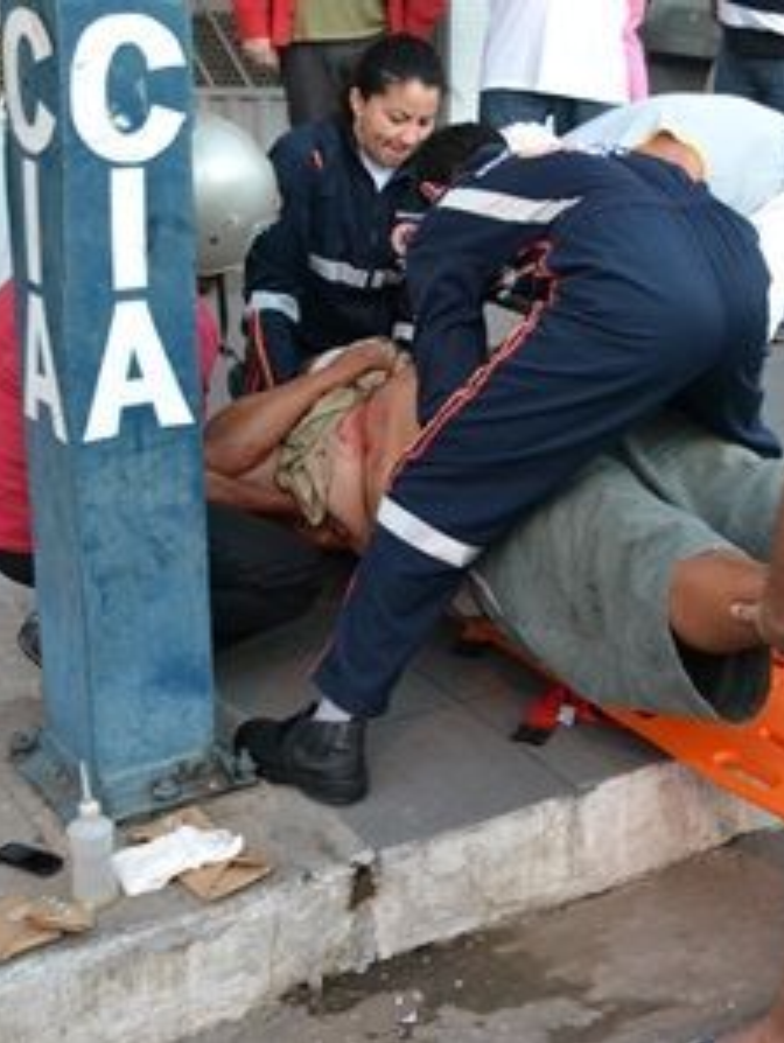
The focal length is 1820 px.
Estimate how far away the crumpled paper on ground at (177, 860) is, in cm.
296.1
